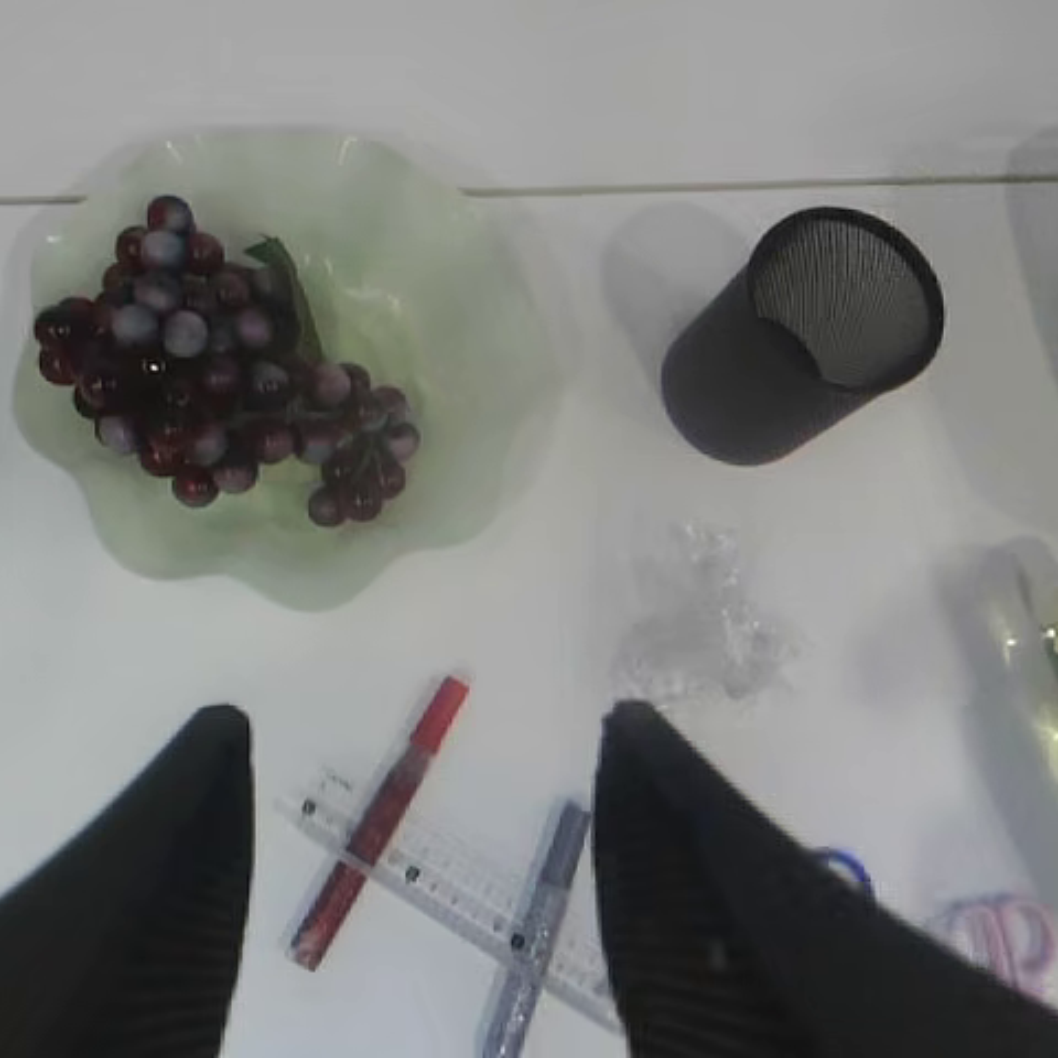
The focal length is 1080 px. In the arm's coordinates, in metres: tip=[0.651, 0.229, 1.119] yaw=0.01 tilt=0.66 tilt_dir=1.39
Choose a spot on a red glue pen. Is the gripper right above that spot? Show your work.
Red glue pen: pixel (400, 792)
Spot straight below the gripper: (289, 795)
Gap right in the image ≈ 0.046 m
Gap up in the image ≈ 0.002 m
Image right, in the arm's axes = (cos(yaw), sin(yaw)) = (cos(0.01), sin(0.01)) = (1.000, 0.010)
Image up, in the arm's axes = (-sin(yaw), cos(yaw)) = (-0.010, 1.000)
Move = gap right * image right + gap up * image up = 0.046 * (1.000, 0.010) + 0.002 * (-0.010, 1.000) = (0.046, 0.002) m
Goal = tip + move = (0.651, 0.229) + (0.046, 0.002) = (0.697, 0.231) m
Length of the move = sqrt(0.046^2 + 0.002^2) = 0.046 m
Lined up (within 0.02 m)? 0.046 >= 0.02, so no
